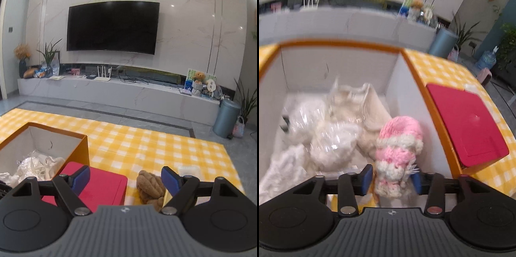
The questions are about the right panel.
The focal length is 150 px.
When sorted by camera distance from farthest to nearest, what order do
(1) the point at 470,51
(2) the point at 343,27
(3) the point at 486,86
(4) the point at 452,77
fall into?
(1) the point at 470,51
(3) the point at 486,86
(2) the point at 343,27
(4) the point at 452,77

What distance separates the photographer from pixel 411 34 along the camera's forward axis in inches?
54.36

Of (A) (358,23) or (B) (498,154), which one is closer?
(B) (498,154)

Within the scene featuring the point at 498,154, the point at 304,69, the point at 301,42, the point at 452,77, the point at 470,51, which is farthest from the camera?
the point at 470,51

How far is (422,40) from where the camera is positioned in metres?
1.464

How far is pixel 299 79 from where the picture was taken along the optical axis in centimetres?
22.2

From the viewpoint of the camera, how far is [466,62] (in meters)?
1.896

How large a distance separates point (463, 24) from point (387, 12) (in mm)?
1066

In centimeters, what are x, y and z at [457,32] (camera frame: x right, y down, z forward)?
(90.9, -128.8, 150.8)

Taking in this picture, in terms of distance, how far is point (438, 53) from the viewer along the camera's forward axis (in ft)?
4.742

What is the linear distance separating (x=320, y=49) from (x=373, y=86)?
0.126m

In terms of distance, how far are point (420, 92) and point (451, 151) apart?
0.082m

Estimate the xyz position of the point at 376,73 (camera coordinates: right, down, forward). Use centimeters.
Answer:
(-2.0, -9.8, 25.3)

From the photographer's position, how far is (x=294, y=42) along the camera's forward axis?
0.164 meters

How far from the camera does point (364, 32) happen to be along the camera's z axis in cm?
129.5

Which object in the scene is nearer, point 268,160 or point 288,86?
point 268,160

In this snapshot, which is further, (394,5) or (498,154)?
(394,5)

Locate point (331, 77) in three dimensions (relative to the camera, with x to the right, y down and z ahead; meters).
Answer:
(-0.099, -0.091, 0.237)

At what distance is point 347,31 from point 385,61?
139.8cm

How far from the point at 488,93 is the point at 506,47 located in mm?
1161

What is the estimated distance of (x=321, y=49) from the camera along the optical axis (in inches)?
7.48

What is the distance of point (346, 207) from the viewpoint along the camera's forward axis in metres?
0.060

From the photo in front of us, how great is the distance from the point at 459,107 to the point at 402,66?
0.340ft
